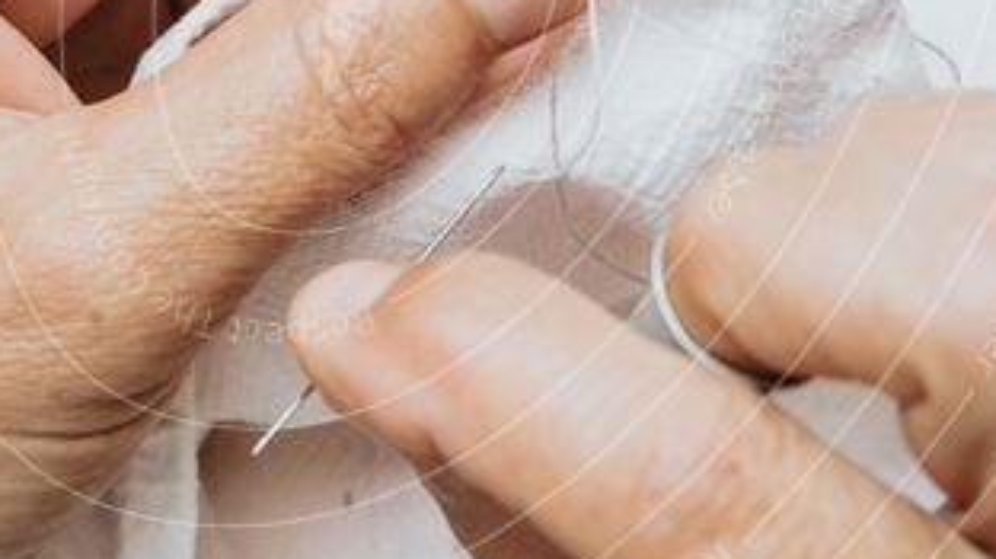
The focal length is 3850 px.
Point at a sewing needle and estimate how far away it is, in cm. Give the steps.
Position in the image: (419, 263)
Endpoints: (250, 455), (502, 170)
Span in pixels = √((502 − 250)² + (455 − 170)²) = 380 px
True span ≈ 4.2 cm
Depth = focal length × true span / span in pixels = 3850 × 4.2 / 380 = 42.6 cm
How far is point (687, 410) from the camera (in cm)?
38.3
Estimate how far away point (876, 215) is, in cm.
38.2
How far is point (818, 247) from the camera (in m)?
0.382
